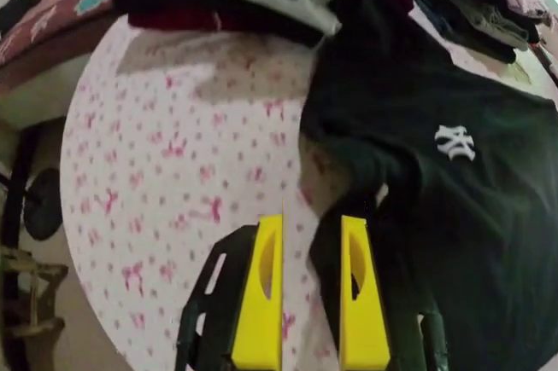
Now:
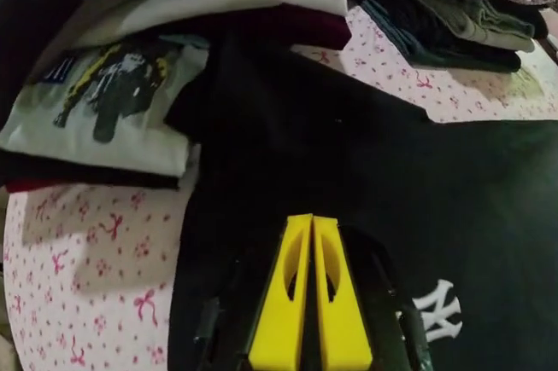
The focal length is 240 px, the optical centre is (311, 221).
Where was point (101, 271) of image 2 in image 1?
[230, 85]
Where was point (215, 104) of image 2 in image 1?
[359, 7]
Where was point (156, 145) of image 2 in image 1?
[322, 13]
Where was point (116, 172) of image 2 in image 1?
[283, 20]
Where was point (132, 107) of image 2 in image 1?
out of view
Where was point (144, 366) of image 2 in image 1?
[262, 149]
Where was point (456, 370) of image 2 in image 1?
[478, 198]
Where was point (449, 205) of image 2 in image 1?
[465, 107]
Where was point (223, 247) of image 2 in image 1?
[344, 81]
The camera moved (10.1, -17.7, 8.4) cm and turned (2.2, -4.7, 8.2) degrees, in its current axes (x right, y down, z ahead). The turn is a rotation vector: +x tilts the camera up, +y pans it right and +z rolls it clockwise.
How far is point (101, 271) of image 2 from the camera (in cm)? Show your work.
Same point in image 1: (230, 85)
Lens distortion: too large to triangulate
Depth by eye ≈ 16.7 cm
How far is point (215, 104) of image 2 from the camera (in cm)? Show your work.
Same point in image 1: (359, 7)
Lens distortion: too large to triangulate
Depth by eye ≈ 13.8 cm
